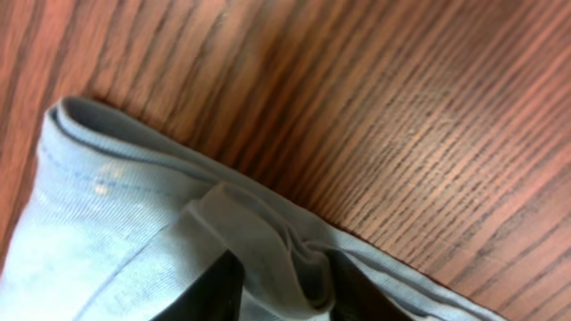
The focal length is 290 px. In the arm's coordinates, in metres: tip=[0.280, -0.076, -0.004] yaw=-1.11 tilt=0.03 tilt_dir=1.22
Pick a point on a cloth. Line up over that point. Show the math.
Cloth: at (139, 209)
Spot straight below the gripper: (282, 265)
Error right in the image: about -0.041 m
Error up in the image: about 0.024 m
Image right, in the arm's axes = (cos(yaw), sin(yaw)) = (cos(-1.11), sin(-1.11)) = (0.445, -0.896)
Image up, in the arm's axes = (-sin(yaw), cos(yaw)) = (0.896, 0.445)
Move = error right * image right + error up * image up = -0.041 * (0.445, -0.896) + 0.024 * (0.896, 0.445) = (0.003, 0.047) m
Target = tip + move = (0.280, -0.076) + (0.003, 0.047) = (0.283, -0.029) m
Length of the move = sqrt(0.003^2 + 0.047^2) = 0.047 m
Lined up before the move (within 0.02 m)? 0.047 >= 0.02, so no
